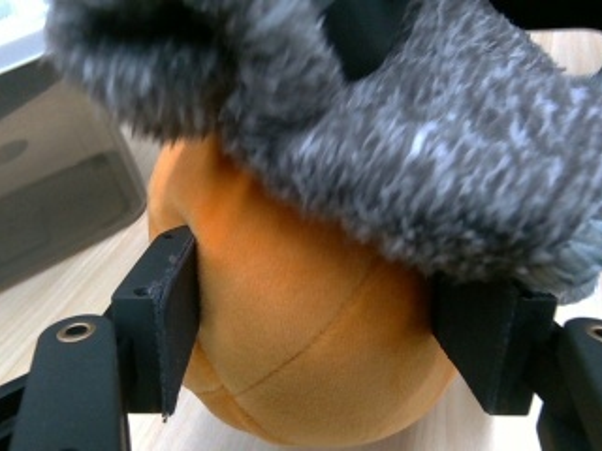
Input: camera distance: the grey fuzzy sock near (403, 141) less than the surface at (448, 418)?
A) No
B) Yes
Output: B
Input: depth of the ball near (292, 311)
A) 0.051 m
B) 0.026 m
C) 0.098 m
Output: C
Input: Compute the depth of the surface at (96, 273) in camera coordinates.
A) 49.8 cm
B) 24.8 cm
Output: B
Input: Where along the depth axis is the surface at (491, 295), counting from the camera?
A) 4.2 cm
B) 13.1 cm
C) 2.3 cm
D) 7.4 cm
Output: D
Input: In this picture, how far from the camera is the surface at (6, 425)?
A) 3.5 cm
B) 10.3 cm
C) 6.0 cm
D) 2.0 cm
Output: C
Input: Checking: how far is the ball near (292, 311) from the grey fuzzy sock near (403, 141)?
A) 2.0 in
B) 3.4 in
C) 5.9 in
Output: A
